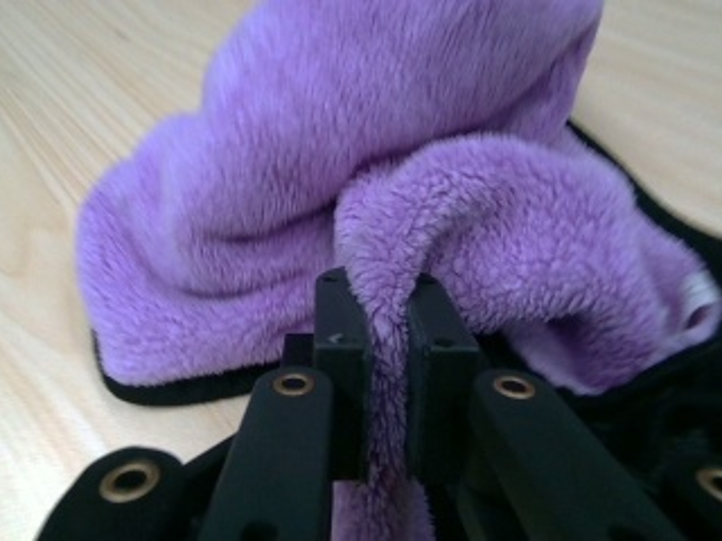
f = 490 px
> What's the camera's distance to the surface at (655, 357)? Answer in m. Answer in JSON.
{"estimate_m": 0.102}
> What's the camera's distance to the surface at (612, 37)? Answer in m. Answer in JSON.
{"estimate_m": 0.259}
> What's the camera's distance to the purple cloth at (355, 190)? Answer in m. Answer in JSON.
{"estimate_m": 0.103}
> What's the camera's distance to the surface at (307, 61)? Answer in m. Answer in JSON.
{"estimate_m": 0.092}
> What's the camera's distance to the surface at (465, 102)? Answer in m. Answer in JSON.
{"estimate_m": 0.099}
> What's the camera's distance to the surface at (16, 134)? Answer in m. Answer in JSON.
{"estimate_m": 0.211}
